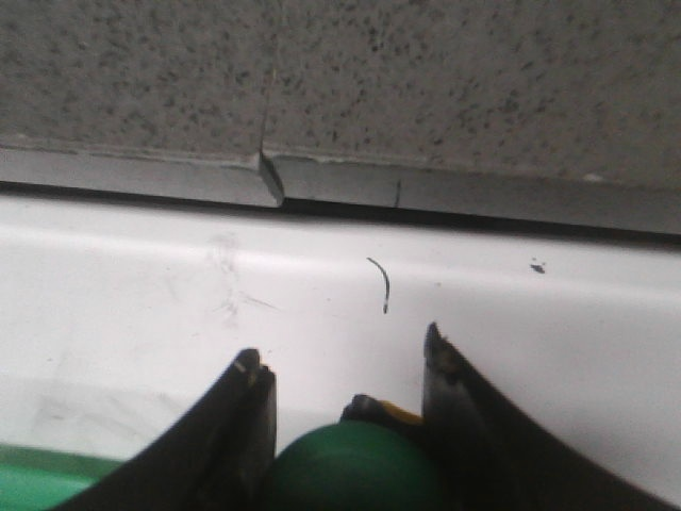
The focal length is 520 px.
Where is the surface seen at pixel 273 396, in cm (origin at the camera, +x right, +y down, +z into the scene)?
(-1.4, 3.3, 11.4)

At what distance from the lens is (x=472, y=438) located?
8.0 cm

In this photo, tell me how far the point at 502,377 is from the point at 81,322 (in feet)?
0.636

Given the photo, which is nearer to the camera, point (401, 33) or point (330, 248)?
point (401, 33)

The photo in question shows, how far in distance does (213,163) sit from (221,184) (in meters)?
0.017

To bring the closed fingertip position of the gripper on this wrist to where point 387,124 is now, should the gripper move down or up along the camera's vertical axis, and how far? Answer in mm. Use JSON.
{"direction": "up", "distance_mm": 68}

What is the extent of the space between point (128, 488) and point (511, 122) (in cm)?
13.6

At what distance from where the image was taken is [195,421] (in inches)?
3.25

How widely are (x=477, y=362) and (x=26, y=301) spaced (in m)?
0.212

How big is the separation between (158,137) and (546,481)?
5.56 inches

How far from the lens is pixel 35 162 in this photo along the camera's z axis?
178 millimetres

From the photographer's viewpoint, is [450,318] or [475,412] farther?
[450,318]

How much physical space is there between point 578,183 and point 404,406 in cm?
12.4

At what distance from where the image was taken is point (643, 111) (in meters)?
0.154

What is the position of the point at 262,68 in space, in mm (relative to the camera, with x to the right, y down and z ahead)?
(-24, -55, 165)

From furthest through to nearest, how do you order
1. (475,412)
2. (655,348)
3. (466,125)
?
1. (655,348)
2. (466,125)
3. (475,412)

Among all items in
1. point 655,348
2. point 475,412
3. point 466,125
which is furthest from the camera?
point 655,348

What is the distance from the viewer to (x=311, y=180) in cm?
17.6

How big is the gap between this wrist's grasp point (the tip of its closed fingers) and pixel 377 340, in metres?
0.122

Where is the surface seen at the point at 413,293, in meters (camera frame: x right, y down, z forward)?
(0.035, 0.023, 0.240)

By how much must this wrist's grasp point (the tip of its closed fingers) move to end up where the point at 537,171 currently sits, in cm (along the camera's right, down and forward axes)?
(5.5, -5.3, 3.6)

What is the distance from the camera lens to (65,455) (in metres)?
0.228

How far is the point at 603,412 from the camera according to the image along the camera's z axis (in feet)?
0.738

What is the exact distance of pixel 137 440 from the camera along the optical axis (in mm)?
230

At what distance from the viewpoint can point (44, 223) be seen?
260mm

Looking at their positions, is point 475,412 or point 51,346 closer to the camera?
point 475,412

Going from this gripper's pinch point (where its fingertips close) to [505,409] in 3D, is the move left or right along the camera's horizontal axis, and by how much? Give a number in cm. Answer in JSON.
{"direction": "right", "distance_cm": 2.4}
